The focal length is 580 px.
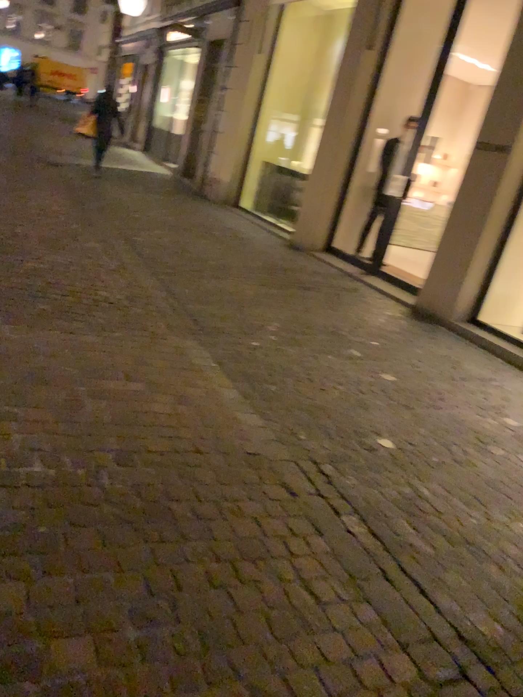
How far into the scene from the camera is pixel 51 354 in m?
2.94

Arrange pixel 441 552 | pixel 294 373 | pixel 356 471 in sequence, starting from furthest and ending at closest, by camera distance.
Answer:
pixel 294 373 > pixel 356 471 > pixel 441 552

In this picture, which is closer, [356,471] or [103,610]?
[103,610]

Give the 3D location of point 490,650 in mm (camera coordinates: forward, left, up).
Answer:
(1837, -731, -987)

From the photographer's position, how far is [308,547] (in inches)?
82.1

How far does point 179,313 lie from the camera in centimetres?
424

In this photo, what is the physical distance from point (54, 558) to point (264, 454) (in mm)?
1142

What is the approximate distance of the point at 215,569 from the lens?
1.83 m

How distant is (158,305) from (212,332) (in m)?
0.53

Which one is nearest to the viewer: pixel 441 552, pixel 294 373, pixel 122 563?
pixel 122 563

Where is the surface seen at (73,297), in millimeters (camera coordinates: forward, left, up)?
(3881, 1259, 297)

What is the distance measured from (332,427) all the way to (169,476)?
1133 millimetres

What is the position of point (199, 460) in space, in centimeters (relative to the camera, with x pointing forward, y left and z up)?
(242, 26, -50)

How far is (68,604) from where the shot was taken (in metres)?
1.54

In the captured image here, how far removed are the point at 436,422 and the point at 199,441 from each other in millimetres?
1618

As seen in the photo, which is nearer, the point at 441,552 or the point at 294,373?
the point at 441,552

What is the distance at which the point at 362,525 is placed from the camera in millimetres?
2322

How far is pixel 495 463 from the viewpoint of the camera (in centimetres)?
319

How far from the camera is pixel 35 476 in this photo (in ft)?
6.59

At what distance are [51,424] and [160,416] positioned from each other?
0.51 m

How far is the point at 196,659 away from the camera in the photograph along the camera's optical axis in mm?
1506

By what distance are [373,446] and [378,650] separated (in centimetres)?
135
